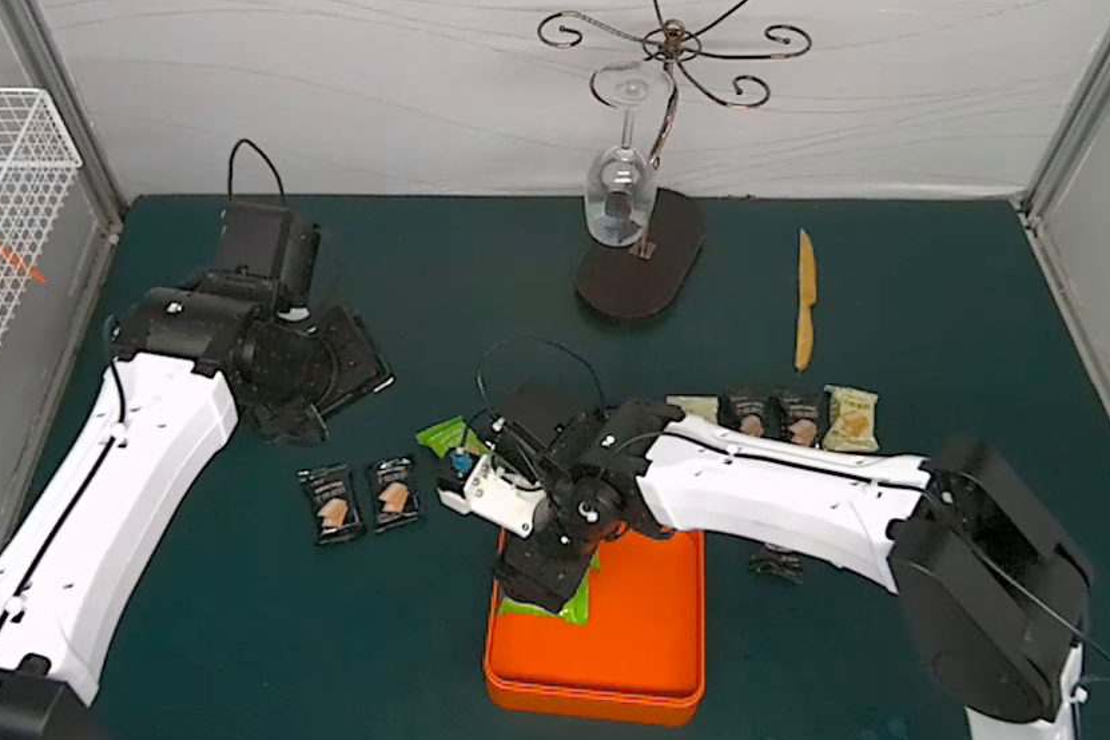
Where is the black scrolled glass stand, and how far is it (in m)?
(636, 283), 1.155 m
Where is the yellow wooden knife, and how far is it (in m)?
(807, 275), 1.165 m
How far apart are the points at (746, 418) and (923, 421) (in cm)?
19.3
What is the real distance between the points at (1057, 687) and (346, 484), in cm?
65.5
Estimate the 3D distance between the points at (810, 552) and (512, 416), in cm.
24.3
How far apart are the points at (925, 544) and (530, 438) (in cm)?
29.6
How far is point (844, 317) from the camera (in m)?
1.122
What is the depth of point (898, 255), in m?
1.192
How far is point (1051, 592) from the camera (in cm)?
52.4
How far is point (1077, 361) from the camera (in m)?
1.093
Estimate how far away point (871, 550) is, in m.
0.516
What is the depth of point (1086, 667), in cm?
56.5
